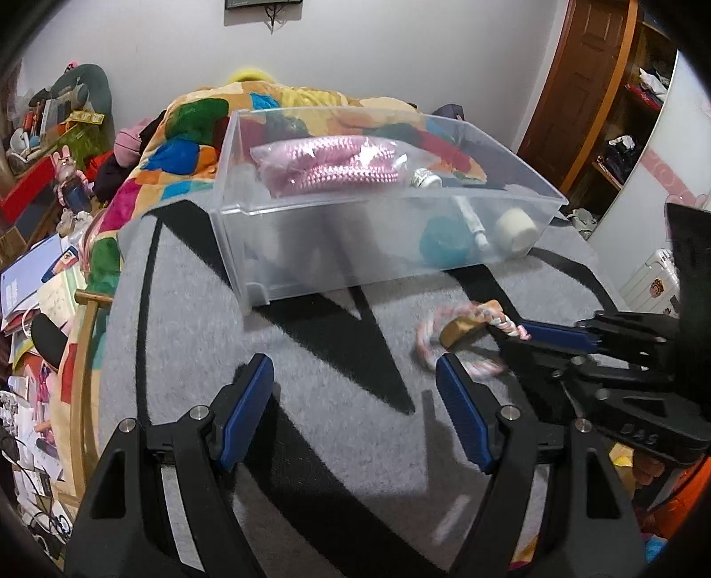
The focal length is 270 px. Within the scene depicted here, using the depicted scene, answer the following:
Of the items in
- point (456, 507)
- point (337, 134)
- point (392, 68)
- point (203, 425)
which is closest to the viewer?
point (203, 425)

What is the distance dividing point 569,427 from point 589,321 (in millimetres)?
114

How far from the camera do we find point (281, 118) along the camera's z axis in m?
0.202

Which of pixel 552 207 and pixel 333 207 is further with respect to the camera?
pixel 552 207

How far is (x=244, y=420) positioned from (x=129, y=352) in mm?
111

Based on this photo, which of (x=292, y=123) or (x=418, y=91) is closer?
(x=292, y=123)

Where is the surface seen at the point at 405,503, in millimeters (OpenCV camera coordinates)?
(24, 105, 101)

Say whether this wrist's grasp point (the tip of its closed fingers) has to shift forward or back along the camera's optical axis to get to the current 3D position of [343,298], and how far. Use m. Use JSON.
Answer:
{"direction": "forward", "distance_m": 0.041}

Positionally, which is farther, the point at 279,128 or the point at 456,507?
the point at 279,128

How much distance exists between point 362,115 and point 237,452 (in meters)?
0.267

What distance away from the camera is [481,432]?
0.068 m

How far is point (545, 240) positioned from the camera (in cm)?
25.4

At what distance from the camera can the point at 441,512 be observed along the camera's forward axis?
0.321 feet

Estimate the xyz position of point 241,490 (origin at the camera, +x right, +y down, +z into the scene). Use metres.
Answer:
(-0.054, 0.096, 0.095)

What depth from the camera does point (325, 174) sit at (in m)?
0.111

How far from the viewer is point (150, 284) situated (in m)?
0.154

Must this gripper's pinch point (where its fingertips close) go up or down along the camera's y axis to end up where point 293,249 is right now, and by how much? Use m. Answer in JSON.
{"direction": "up", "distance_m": 0.054}

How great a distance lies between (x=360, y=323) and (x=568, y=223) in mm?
339

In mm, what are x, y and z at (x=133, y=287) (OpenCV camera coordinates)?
(-161, 0, 149)

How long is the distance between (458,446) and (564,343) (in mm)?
87

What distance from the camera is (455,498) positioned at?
0.337 feet

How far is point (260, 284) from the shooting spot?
0.146m

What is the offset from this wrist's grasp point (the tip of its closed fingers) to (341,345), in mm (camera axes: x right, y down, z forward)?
(-8, -2, 21)

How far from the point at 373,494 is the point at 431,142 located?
1.034 feet

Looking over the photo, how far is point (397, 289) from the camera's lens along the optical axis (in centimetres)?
18.1

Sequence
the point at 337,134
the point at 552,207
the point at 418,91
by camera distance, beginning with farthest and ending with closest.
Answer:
the point at 418,91
the point at 337,134
the point at 552,207

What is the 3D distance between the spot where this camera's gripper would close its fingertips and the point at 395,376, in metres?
0.029
